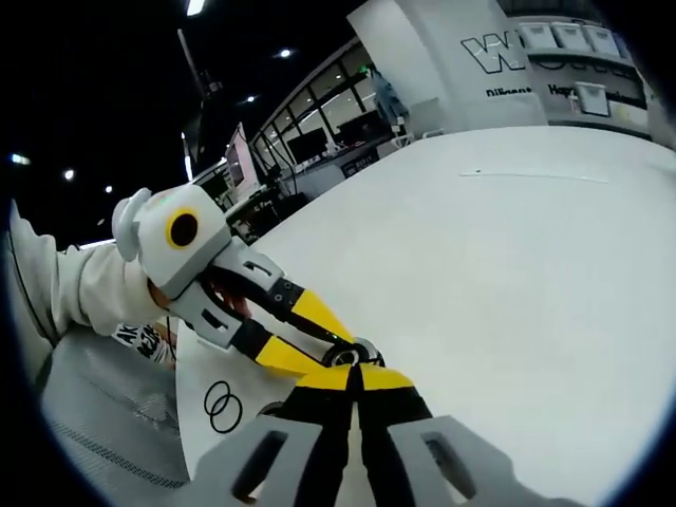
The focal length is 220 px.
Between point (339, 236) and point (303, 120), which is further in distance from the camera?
point (303, 120)

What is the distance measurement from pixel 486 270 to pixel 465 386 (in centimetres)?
10.1

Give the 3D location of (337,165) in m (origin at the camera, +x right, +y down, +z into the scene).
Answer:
(-0.106, -0.909, 2.027)

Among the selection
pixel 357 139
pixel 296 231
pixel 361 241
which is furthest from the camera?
pixel 357 139

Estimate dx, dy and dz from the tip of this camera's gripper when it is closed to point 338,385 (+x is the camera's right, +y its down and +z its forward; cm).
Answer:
(-0.8, -1.1, -4.5)

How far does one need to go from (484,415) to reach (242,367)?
21.6 cm

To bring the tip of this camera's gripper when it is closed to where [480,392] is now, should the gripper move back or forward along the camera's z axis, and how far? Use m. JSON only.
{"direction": "back", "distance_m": 0.033}

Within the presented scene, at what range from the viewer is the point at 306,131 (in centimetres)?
419.0

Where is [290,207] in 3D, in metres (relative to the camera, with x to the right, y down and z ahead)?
(-0.708, -0.639, 2.644)

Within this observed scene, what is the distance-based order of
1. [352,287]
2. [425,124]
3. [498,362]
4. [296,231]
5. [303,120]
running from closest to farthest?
1. [498,362]
2. [352,287]
3. [296,231]
4. [425,124]
5. [303,120]

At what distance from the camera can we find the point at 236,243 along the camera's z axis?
0.564 ft

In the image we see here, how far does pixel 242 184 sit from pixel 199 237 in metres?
0.756

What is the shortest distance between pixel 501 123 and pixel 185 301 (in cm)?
121.0

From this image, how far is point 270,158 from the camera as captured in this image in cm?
458.7

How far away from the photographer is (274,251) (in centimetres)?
43.8

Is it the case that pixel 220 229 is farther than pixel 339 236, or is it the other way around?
pixel 339 236

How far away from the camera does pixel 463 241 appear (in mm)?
207

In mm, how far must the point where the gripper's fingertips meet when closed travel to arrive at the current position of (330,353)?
23

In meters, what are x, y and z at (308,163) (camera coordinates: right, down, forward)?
(-0.492, -1.199, 2.576)

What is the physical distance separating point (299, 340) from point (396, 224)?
197 millimetres

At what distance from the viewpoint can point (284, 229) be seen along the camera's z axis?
21.36 inches

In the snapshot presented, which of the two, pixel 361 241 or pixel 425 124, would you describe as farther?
pixel 425 124

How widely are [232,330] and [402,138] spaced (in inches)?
98.62

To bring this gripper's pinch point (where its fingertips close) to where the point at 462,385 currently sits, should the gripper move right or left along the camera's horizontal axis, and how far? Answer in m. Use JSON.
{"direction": "right", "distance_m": 0.061}

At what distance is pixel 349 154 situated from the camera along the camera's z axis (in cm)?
203.4

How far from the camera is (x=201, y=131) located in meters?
0.525

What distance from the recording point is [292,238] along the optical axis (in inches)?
17.80
